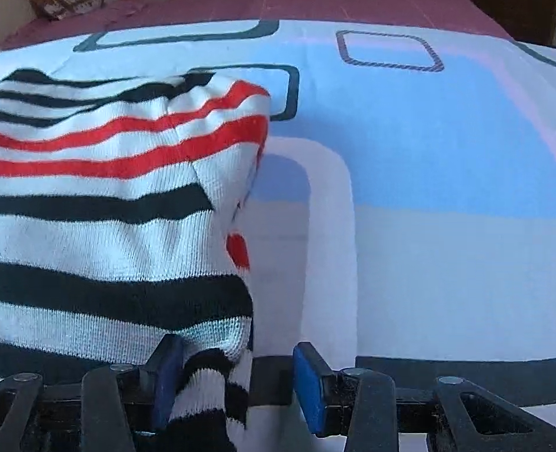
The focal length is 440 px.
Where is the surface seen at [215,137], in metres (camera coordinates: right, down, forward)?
(-0.030, -0.043, 0.208)

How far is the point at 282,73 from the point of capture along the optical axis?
372 millimetres

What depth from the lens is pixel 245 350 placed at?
14.1 cm

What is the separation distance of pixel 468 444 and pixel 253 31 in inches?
19.07

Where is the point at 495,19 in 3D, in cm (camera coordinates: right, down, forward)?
(164.3, -154.0, 272.2)

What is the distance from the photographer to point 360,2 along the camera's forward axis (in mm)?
1478

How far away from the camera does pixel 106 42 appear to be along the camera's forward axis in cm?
47.3

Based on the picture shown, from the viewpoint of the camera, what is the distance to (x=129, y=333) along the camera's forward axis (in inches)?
5.14

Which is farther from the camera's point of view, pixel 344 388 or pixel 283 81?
pixel 283 81

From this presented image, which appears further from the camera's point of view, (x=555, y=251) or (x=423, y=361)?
(x=555, y=251)

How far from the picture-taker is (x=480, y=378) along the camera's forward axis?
15.4 cm

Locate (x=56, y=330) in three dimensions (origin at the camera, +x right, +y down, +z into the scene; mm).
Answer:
(-71, 34, 127)

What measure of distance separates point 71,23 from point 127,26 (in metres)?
0.240

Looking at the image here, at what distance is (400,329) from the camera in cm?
17.1

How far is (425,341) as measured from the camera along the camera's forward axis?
168 millimetres

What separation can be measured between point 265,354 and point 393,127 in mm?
203

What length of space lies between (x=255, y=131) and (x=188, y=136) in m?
0.033

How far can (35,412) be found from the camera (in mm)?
70

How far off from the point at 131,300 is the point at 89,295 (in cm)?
1.5

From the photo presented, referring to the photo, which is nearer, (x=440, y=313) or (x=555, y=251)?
(x=440, y=313)

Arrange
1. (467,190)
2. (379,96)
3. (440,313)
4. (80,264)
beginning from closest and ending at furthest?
(80,264) < (440,313) < (467,190) < (379,96)

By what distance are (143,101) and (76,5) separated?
172.2 centimetres

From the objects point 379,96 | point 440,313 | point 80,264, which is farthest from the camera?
point 379,96
